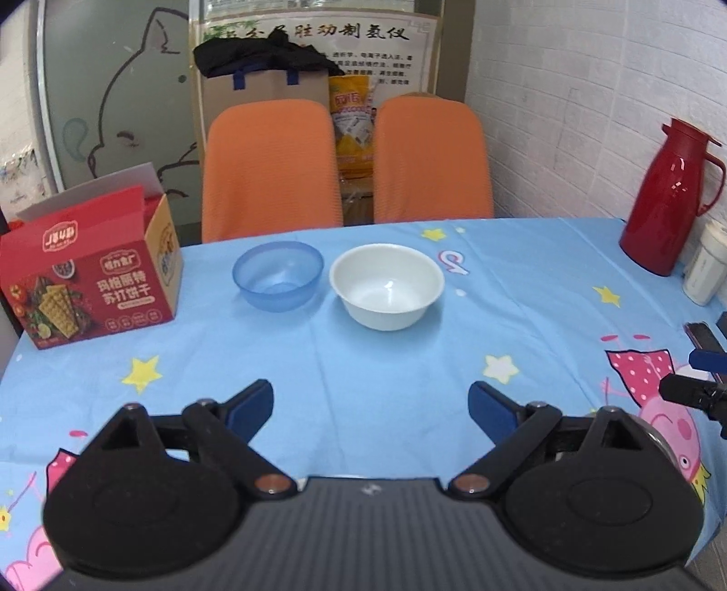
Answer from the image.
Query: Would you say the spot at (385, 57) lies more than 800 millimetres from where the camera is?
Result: Yes
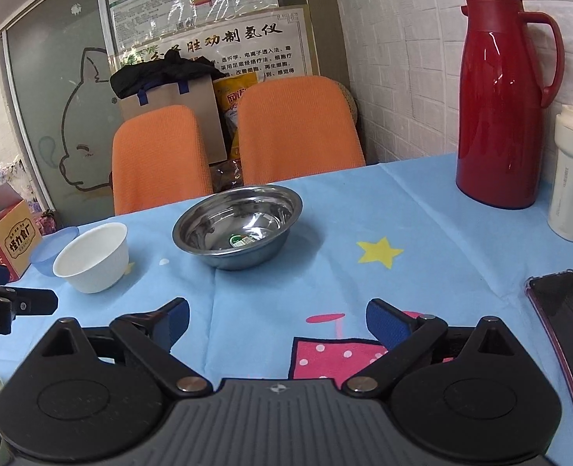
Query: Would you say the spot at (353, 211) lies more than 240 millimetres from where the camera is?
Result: Yes
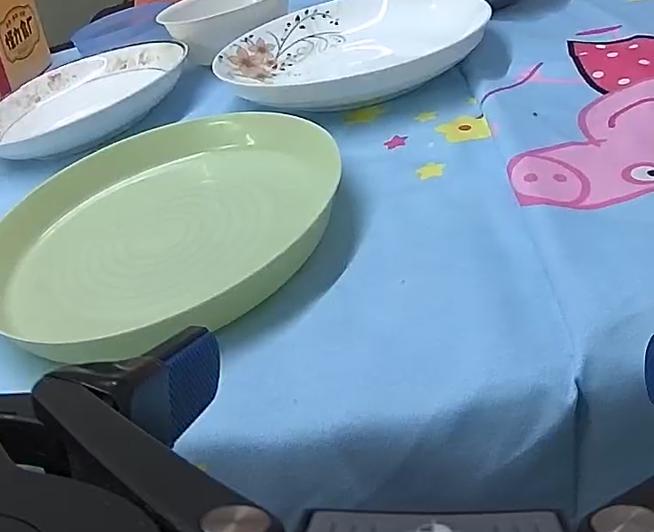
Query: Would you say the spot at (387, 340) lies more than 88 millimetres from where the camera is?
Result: Yes
